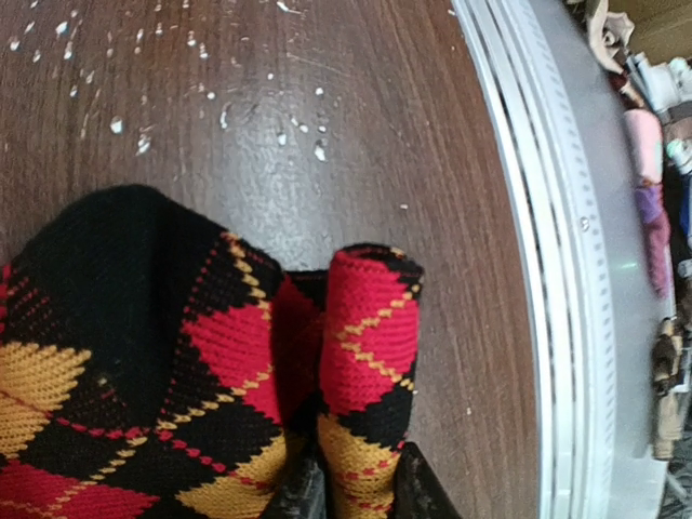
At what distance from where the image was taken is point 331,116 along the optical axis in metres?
0.114

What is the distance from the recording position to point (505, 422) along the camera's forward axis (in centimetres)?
15.0

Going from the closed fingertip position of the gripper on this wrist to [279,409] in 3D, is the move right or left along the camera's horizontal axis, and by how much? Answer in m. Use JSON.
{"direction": "left", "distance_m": 0.018}

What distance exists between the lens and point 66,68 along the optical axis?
0.067 metres

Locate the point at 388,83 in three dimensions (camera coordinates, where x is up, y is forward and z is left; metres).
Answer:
(0.074, 0.131, -0.013)

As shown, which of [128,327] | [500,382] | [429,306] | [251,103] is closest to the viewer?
[128,327]

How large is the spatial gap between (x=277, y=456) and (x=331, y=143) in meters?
0.092

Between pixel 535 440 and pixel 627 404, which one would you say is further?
pixel 627 404

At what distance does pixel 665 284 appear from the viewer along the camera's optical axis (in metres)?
0.349

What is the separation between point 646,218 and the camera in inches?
12.88

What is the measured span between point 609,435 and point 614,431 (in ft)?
0.054

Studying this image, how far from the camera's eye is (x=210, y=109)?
0.091m

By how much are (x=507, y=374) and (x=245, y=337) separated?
0.418 feet

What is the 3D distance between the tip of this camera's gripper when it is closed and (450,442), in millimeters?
52

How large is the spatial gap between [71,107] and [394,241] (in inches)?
4.23

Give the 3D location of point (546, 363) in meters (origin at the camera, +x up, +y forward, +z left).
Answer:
(-0.050, 0.174, -0.103)

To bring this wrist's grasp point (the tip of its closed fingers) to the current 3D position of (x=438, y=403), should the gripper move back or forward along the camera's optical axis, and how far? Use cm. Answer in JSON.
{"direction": "forward", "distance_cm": 3.3}

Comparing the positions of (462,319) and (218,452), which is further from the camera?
(462,319)

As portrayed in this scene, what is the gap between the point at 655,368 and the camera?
1.051ft

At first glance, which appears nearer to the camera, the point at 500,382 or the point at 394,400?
the point at 394,400

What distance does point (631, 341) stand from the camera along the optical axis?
269mm

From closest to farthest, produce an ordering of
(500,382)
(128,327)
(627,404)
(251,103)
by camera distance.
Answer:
(128,327), (251,103), (500,382), (627,404)

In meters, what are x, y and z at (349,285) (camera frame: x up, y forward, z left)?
(-0.003, 0.068, 0.001)

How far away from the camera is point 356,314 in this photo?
0.222ft

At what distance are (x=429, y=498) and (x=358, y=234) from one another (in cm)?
7.9

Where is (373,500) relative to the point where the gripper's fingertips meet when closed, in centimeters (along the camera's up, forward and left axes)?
(0.1, -2.1, -0.3)

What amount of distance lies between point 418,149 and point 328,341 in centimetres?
9.4
